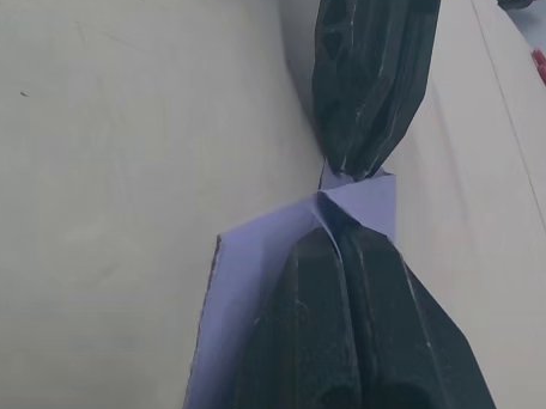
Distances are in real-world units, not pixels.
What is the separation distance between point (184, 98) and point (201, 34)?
0.94 inches

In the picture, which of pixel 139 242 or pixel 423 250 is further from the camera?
pixel 423 250

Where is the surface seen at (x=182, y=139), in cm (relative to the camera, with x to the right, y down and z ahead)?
(-1.9, -1.4, 10.1)

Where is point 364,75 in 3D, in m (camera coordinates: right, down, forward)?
(0.024, -0.034, 0.123)

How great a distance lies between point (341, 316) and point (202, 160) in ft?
0.165

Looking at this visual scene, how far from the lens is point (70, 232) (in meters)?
0.077

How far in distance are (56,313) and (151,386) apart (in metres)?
0.019

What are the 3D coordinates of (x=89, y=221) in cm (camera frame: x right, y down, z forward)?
(-3.0, 0.3, 8.0)

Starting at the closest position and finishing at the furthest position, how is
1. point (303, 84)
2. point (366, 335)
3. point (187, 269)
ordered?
1. point (366, 335)
2. point (187, 269)
3. point (303, 84)

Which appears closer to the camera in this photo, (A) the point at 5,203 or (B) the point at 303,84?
(A) the point at 5,203

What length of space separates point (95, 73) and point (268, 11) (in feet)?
0.241

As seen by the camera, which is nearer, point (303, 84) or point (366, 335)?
point (366, 335)

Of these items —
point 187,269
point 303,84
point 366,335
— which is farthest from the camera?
point 303,84

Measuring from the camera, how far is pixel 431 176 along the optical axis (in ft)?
0.638

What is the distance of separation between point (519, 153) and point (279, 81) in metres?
0.240

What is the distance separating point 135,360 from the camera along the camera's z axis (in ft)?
0.249

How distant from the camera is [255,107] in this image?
0.407ft

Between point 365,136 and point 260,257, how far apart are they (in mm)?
53

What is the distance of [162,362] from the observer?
0.257 feet

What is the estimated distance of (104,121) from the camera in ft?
0.293

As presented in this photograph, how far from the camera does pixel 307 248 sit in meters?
0.085

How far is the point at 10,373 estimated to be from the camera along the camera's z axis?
6.5cm

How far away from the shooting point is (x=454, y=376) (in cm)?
6.0
